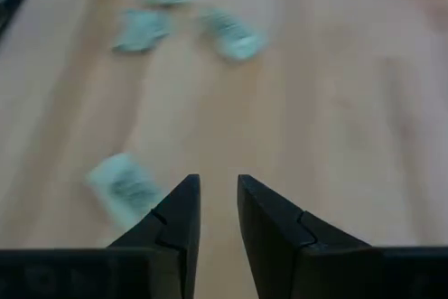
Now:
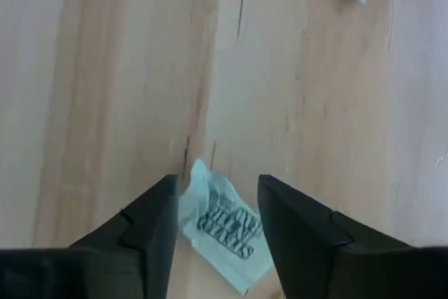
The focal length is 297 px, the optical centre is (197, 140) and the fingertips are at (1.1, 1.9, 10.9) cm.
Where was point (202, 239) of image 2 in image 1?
[116, 203]
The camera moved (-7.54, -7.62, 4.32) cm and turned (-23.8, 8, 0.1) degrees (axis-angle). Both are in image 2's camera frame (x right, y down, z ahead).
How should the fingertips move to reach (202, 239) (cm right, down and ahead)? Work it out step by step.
Same point in image 1: (116, 203)
Lens distortion: small
With the camera's turn undone = (116, 203) rotated by (23.8, -8, -0.1) degrees = (69, 78)
Shift in y = 78 - 239 = -161 px
Pixels from centre = 78 - 140 = -62 px
Depth = (focal length · move down - pixels from centre · move ahead) / shift = (297 · (-7.62) - (-62) · 4.32) / (-161) = (-2263.14 - (-267.84)) / (-161) = -1995.3 / (-161) = 12.4 cm
Right of the camera = (x - centre x) · depth / focal length = (202 - 197) · 12.4 / 297 = 0.2 cm
Down from the camera = (y - centre y) · depth / focal length = (239 - 140) · 12.4 / 297 = 4.1 cm
From the fingertips = (right, down, depth) - fingertips = (0.2, 4.1, 12.4) - (1.1, 1.9, 10.9) = (-0.9, 2.2, 1.5) cm
Would the fingertips close on that exact spot? no
